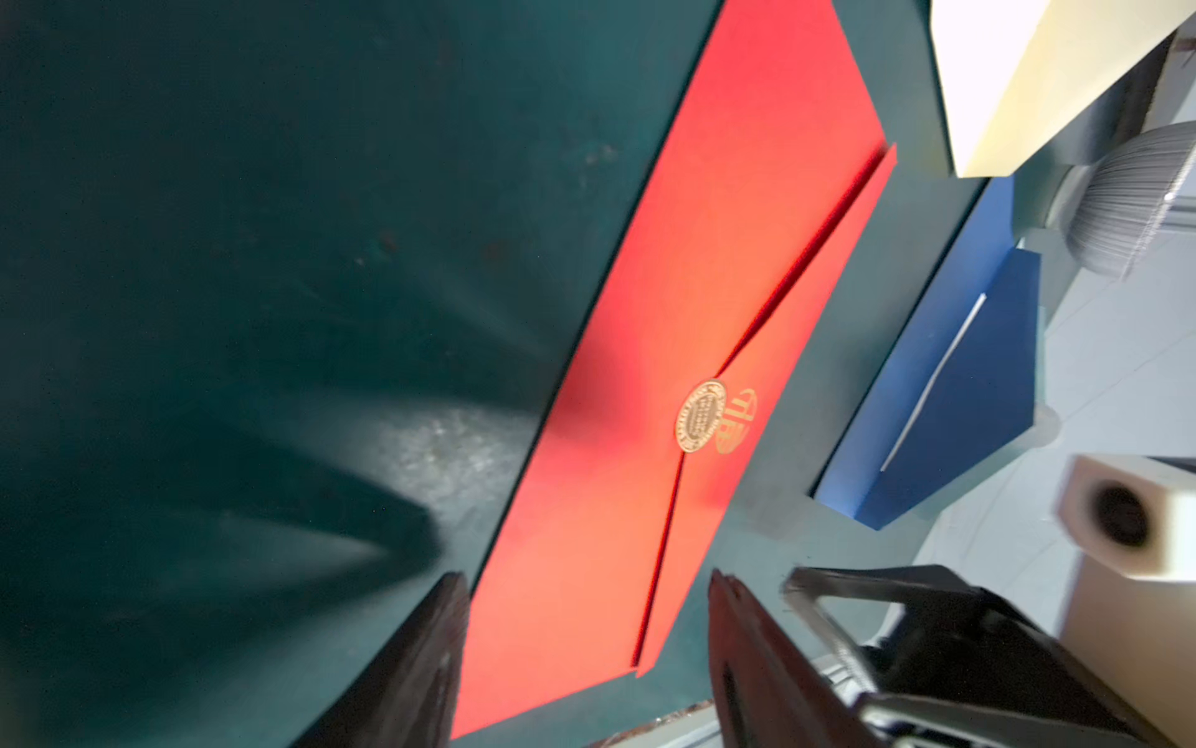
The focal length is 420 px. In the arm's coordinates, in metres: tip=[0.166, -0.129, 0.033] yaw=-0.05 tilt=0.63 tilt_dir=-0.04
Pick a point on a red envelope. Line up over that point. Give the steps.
Red envelope: at (774, 164)
Where the gripper would land: (536, 524)
Error right in the picture ≈ 0.084 m
Error up in the picture ≈ 0.081 m
Picture right, in the arm's axes = (cos(yaw), sin(yaw)) = (cos(-0.05), sin(-0.05)) = (0.999, -0.050)
Picture up, in the arm's axes = (-sin(yaw), cos(yaw)) = (0.050, 0.999)
Move = error right × picture right + error up × picture up = 0.084 × (0.999, -0.050) + 0.081 × (0.050, 0.999) = (0.088, 0.077) m
Target = tip + move = (0.166, -0.129) + (0.088, 0.077) = (0.254, -0.052) m
Length of the move = √(0.088² + 0.077²) = 0.117 m
Lined up already (within 0.02 m)? 0.117 ≥ 0.02, so no
